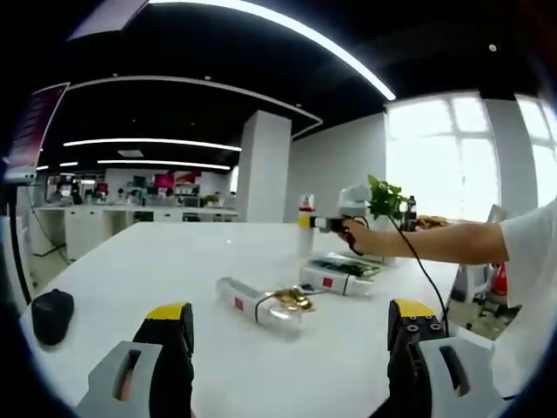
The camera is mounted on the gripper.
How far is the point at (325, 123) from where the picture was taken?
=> I'd say 323.8 cm.
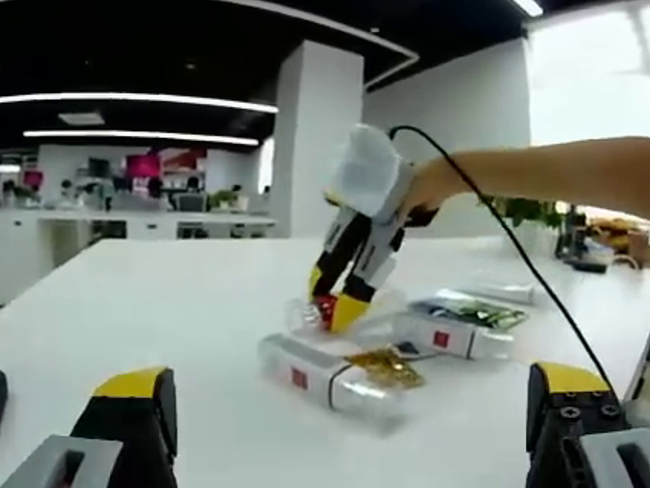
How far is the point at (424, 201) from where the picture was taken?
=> I'd say 32.2 cm.
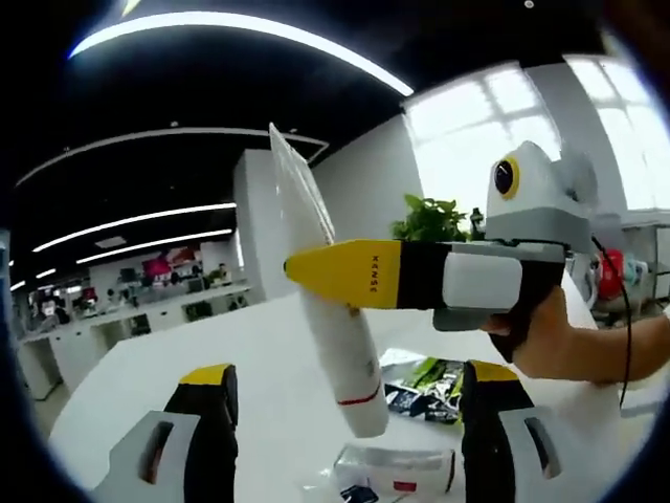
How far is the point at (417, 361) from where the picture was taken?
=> I'd say 27.8 cm.
